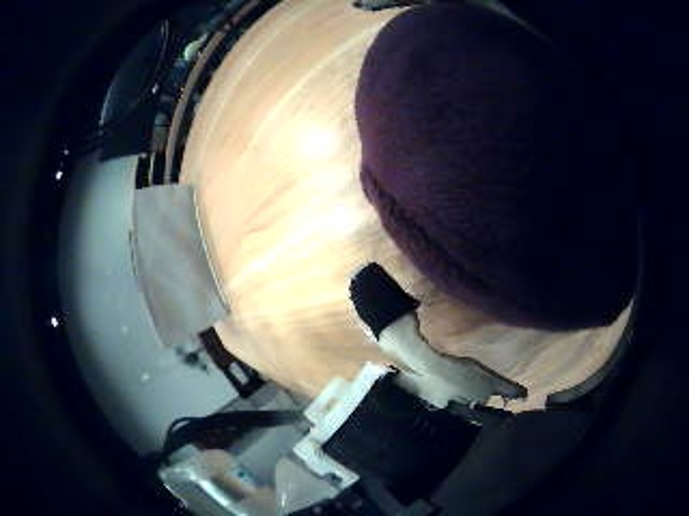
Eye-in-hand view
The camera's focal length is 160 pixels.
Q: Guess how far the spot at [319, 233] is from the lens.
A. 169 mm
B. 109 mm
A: B
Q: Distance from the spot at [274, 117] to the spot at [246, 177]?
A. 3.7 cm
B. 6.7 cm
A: B
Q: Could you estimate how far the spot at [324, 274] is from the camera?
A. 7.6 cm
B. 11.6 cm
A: B
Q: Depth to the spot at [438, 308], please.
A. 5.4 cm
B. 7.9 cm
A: B
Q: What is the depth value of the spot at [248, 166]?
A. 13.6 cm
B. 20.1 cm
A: A
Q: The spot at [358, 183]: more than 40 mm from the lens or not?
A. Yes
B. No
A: A
